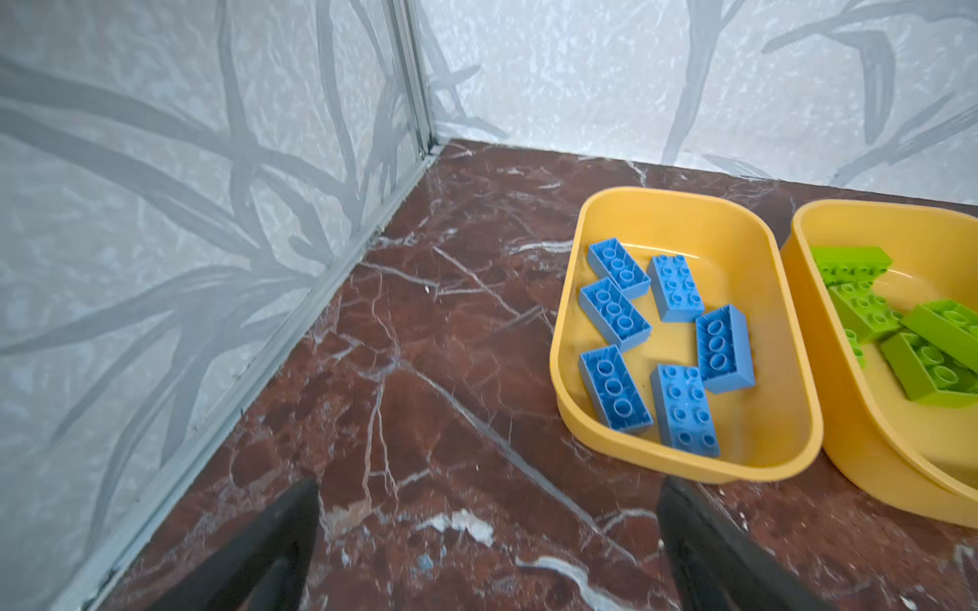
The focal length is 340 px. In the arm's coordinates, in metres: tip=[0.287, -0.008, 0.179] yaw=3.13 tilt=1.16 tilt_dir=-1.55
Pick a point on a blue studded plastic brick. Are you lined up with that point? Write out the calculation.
Blue studded plastic brick: pixel (725, 359)
Where the gripper would land if it went straight down: (500, 564)
Offset right in the image ≈ 0.187 m
Offset up in the image ≈ 0.121 m
Image right, in the arm's axes = (cos(yaw), sin(yaw)) = (cos(3.13), sin(3.13)) = (-1.000, 0.012)
Image up, in the arm's axes = (-sin(yaw), cos(yaw)) = (-0.012, -1.000)
Move = offset right × image right + offset up × image up = 0.187 × (-1.000, 0.012) + 0.121 × (-0.012, -1.000) = (-0.188, -0.119) m
Target = tip + move = (0.287, -0.008) + (-0.188, -0.119) = (0.099, -0.127) m
Distance to move = √((-0.188)² + (-0.119)²) = 0.222 m
Lined up (within 0.02 m)? 0.222 ≥ 0.02, so no
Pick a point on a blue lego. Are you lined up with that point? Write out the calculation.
Blue lego: pixel (687, 431)
Where the gripper would land if it went straight down: (500, 564)
Offset right in the image ≈ 0.138 m
Offset up in the image ≈ 0.070 m
Image right, in the arm's axes = (cos(yaw), sin(yaw)) = (cos(3.13), sin(3.13)) = (-1.000, 0.012)
Image up, in the arm's axes = (-sin(yaw), cos(yaw)) = (-0.012, -1.000)
Move = offset right × image right + offset up × image up = 0.138 × (-1.000, 0.012) + 0.070 × (-0.012, -1.000) = (-0.139, -0.068) m
Target = tip + move = (0.287, -0.008) + (-0.139, -0.068) = (0.148, -0.076) m
Distance to move = √((-0.139)² + (-0.068)²) = 0.155 m
Lined up (within 0.02 m)? 0.155 ≥ 0.02, so no
